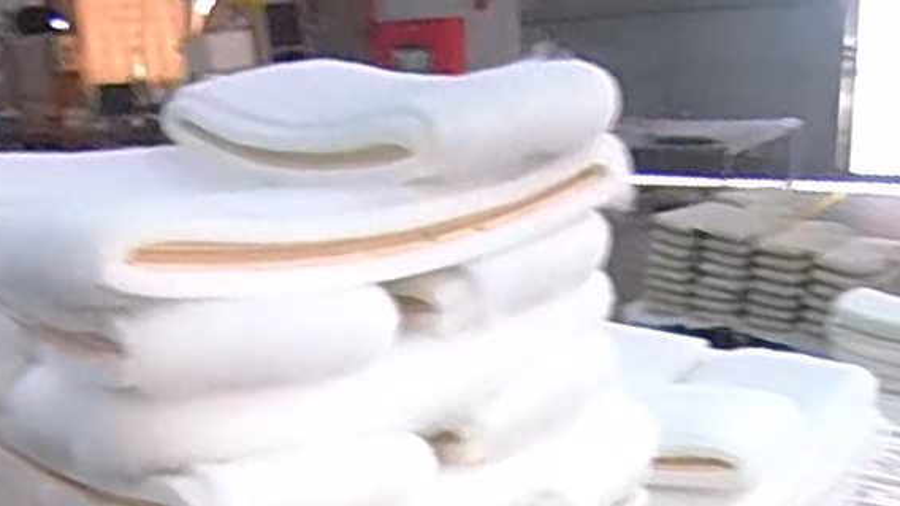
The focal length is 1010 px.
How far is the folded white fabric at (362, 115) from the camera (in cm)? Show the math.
Opposite edges: (162, 121), (614, 121)
True size ≈ 38.5 cm
Size in pixels = 614 - 162 = 452 px
Distance = focal length * true size / size in pixels = 1010 * 38.5 / 452 = 86.0 cm
